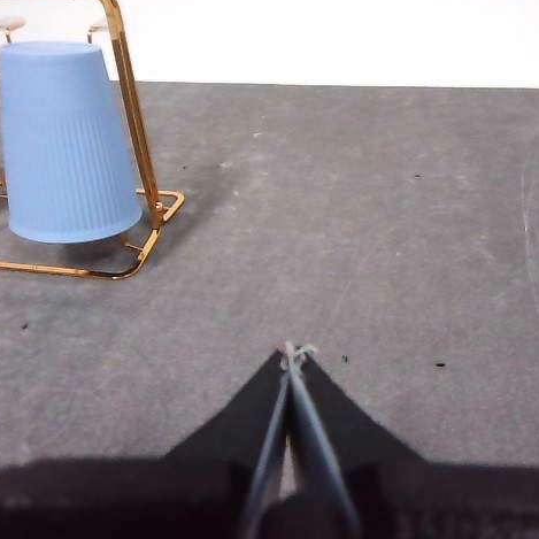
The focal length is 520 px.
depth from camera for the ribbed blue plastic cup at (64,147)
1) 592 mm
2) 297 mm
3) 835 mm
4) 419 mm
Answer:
2) 297 mm
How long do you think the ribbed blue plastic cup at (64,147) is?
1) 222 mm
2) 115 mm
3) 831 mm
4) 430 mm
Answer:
2) 115 mm
